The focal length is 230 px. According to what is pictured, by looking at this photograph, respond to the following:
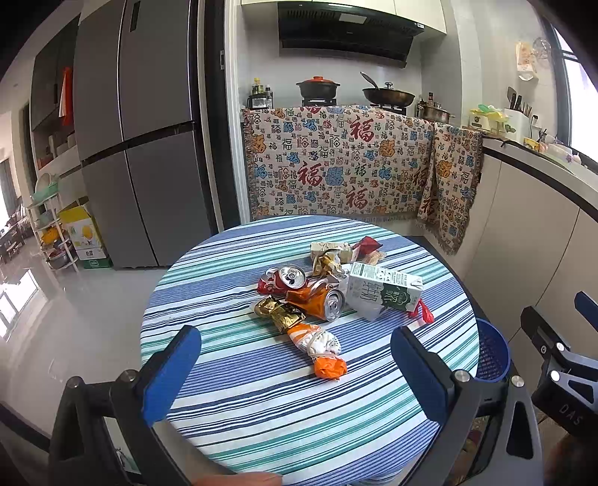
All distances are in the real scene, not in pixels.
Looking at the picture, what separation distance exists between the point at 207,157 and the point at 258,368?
2.970ft

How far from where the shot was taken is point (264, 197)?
107.4 cm

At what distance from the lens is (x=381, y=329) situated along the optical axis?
1.100 ft

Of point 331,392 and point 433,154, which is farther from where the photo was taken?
point 433,154

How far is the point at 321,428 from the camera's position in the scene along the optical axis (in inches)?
8.34

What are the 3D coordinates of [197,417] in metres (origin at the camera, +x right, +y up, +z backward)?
(-0.123, -0.207, -0.217)

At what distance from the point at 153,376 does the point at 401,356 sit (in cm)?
10.7

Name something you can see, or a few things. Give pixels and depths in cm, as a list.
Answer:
- striped round table [261, 411]: 23.3 cm

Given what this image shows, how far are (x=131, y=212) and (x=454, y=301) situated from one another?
4.726ft

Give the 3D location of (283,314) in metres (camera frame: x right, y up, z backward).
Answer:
(-0.016, -0.086, -0.324)

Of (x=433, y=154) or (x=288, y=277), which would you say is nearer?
(x=288, y=277)

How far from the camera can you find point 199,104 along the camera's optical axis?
2.494 ft

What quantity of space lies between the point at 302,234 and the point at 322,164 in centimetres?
54.7

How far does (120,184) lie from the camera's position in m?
0.922

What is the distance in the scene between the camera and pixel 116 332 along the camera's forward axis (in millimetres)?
904

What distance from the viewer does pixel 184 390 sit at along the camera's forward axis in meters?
0.247

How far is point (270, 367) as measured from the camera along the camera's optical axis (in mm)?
287
